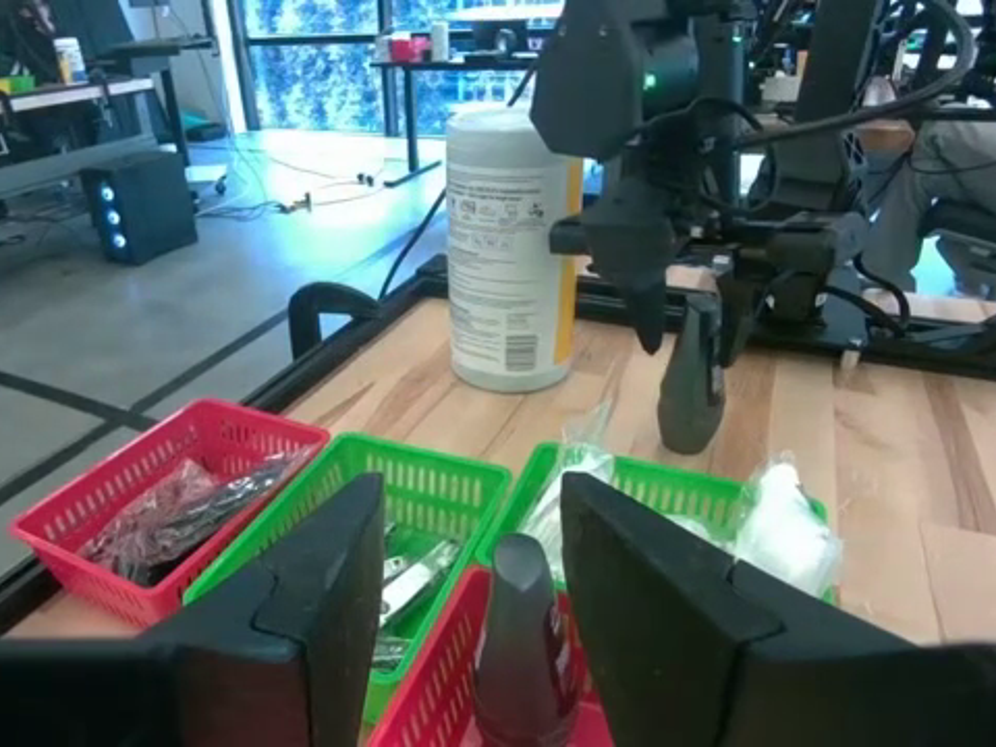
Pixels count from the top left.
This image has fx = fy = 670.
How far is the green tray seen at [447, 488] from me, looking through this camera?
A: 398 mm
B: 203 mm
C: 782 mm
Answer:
A
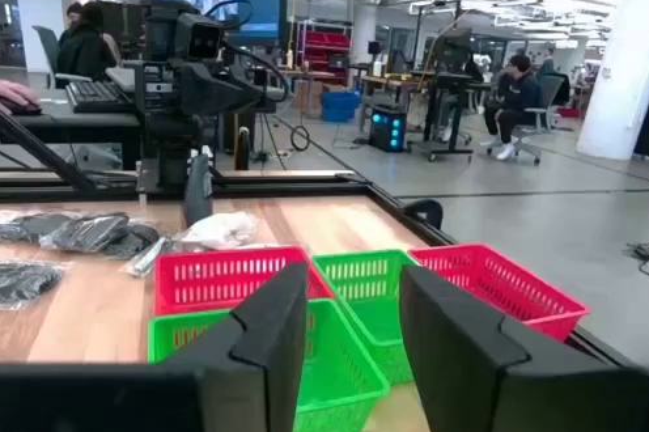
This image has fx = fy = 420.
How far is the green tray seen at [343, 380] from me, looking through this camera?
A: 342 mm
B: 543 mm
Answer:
A
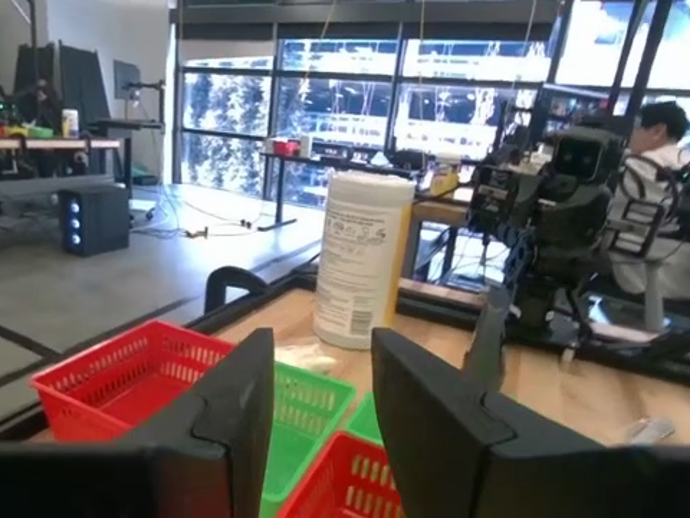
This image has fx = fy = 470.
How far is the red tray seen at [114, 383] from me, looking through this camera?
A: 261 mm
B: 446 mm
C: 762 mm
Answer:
B
